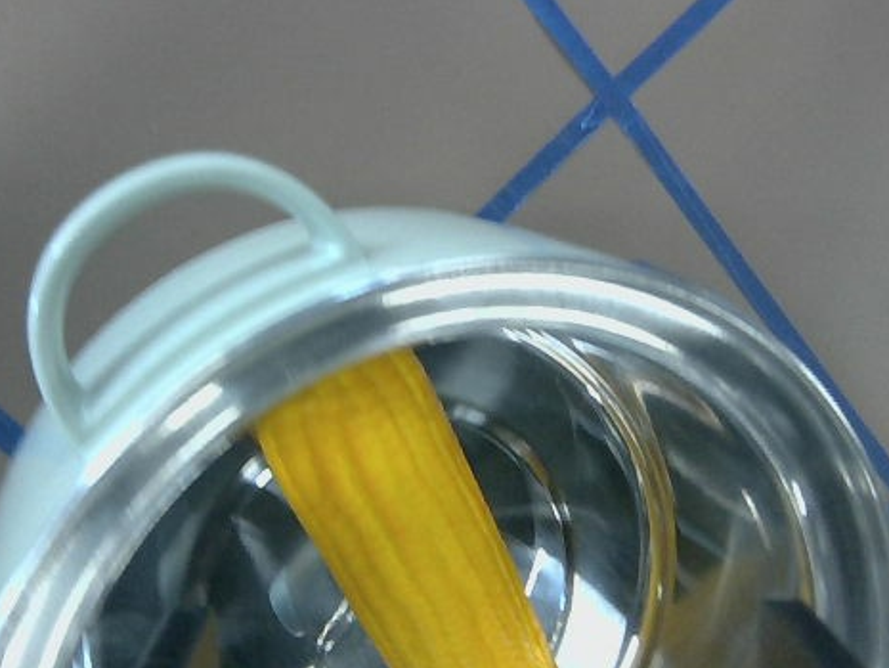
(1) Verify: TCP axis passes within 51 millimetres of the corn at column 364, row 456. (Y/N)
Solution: Y
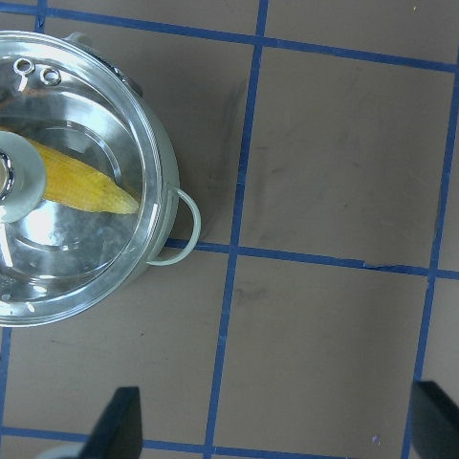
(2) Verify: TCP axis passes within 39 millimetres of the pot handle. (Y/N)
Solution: N
